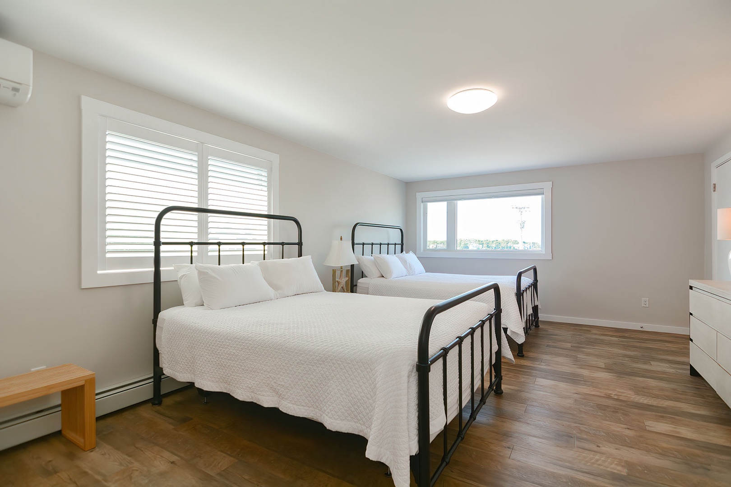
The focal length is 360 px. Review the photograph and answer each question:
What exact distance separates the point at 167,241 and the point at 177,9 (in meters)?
1.64

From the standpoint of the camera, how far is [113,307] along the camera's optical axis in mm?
2496

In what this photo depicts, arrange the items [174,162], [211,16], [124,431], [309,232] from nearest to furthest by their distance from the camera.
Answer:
[211,16] → [124,431] → [174,162] → [309,232]

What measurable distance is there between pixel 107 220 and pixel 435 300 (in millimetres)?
2925

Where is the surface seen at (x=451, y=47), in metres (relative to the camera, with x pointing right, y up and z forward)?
(0.49, 1.12, 2.07)

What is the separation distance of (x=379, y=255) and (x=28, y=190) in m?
3.32

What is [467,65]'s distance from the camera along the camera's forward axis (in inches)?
89.7

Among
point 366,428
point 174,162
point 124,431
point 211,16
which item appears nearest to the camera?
point 366,428

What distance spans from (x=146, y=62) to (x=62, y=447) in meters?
2.32

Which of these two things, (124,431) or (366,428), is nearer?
(366,428)

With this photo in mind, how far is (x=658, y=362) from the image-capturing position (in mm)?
3385

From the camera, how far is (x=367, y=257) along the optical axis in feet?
15.6

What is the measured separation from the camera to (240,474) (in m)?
1.76

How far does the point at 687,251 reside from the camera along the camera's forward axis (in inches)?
176

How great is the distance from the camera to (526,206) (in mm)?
5457

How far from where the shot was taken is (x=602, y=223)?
16.2ft

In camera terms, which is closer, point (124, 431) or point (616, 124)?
point (124, 431)

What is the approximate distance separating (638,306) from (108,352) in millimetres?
5812

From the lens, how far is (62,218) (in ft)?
7.37

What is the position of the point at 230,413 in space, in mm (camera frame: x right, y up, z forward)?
(-904, -1140, 2414)

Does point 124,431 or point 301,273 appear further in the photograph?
point 301,273

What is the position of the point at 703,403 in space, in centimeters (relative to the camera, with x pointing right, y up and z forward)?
(237, -112, 253)

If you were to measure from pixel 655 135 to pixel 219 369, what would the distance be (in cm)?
452
